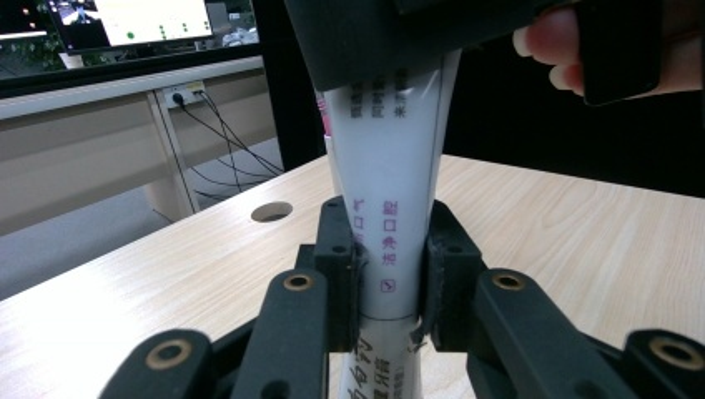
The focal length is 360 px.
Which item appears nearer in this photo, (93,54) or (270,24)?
(270,24)

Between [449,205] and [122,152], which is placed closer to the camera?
[449,205]

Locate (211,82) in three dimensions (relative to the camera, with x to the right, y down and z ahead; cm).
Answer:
(-60.0, -50.1, 153.4)

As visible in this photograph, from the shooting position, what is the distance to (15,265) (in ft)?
5.237

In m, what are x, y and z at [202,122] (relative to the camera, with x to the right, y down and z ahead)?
(-0.621, -0.319, 1.483)

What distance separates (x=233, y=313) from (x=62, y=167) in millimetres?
1340

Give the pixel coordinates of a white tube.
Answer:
(386, 206)

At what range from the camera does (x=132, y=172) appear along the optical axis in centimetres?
141.2

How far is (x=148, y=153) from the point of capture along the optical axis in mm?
1441

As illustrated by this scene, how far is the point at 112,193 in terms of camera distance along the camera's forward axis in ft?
4.517

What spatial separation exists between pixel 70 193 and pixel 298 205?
4.142ft

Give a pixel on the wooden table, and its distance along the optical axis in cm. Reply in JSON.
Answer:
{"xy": [582, 241], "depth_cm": 31.7}

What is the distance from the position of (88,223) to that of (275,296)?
2313mm

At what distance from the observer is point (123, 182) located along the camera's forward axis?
1.396 m

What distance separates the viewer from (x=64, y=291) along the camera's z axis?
12.82 inches

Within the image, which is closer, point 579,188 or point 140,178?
point 579,188

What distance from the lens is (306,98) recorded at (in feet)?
4.633

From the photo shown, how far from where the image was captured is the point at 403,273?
0.269 feet

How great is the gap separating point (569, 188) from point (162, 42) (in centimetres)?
181.6
